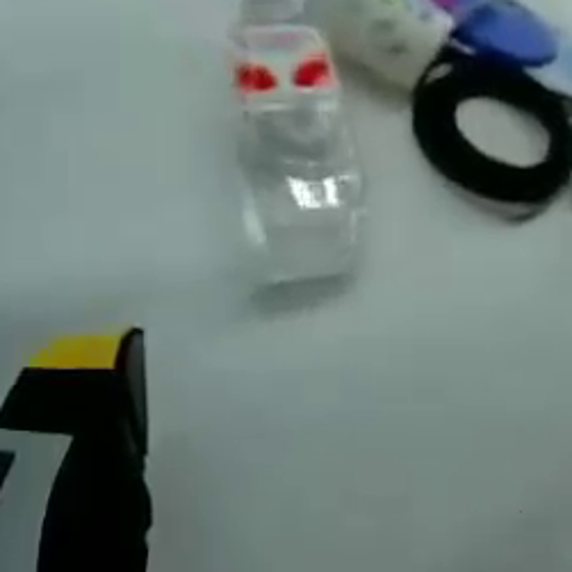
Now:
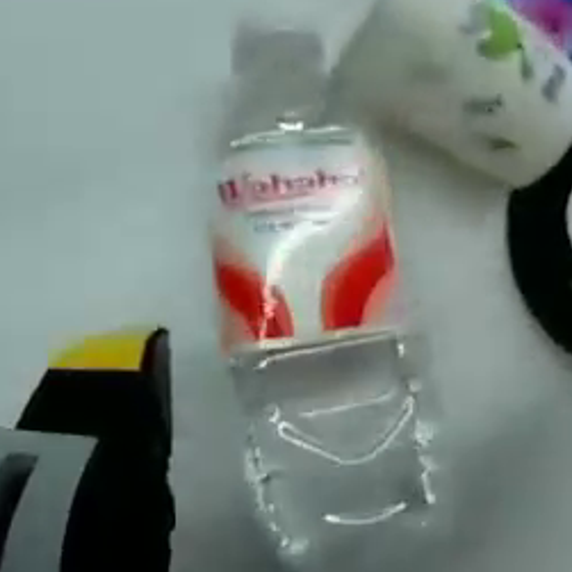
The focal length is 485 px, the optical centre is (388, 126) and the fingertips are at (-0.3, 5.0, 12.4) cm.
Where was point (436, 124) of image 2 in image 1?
[357, 41]
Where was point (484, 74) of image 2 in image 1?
[383, 7]
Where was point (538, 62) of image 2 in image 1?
[418, 4]
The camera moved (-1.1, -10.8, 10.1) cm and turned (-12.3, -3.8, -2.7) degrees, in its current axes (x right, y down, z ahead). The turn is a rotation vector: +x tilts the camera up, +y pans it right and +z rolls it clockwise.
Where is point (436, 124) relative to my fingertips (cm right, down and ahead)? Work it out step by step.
Match in image 1: (357, 41)
Lens distortion: small
Corrected for the turn = (357, 41) rotated by (12.3, 3.8, 2.7) degrees = (395, -73)
Disparity in y = -73 - 124 = -197 px
Pixels from centre = -73 - 126 = -199 px
Depth = (focal length · move down - pixels from centre · move ahead) / disparity = (485 · (-10.8) - (-199) · 10.1) / (-197) = (-5238 - (-2009.9)) / (-197) = -3228.1 / (-197) = 16.4 cm
Right of the camera = (x - centre x) · depth / focal length = (436 - 388) · 16.4 / 485 = 1.6 cm
Down from the camera = (y - centre y) · depth / focal length = (124 - 126) · 16.4 / 485 = -0.1 cm
From the fingertips = (right, down, depth) - fingertips = (1.6, -0.1, 16.4) - (-0.3, 5.0, 12.4) = (1.9, -5.1, 4.0) cm
Between the fingers? no
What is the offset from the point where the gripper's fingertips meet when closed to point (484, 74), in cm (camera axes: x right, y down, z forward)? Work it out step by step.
Match in image 1: (383, 7)
Lens distortion: small
Corrected for the turn = (383, 7) rotated by (12.3, 3.8, 2.7) degrees = (425, -111)
Disparity in y = -111 - 74 = -185 px
Pixels from centre = -111 - 126 = -237 px
Depth = (focal length · move down - pixels from centre · move ahead) / disparity = (485 · (-10.8) - (-237) · 10.1) / (-185) = (-5238 - (-2393.7)) / (-185) = -2844.3 / (-185) = 15.4 cm
Right of the camera = (x - centre x) · depth / focal length = (484 - 388) · 15.4 / 485 = 3.0 cm
Down from the camera = (y - centre y) · depth / focal length = (74 - 126) · 15.4 / 485 = -1.7 cm
From the fingertips = (right, down, depth) - fingertips = (3.0, -1.7, 15.4) - (-0.3, 5.0, 12.4) = (3.3, -6.7, 3.0) cm
Between the fingers? no
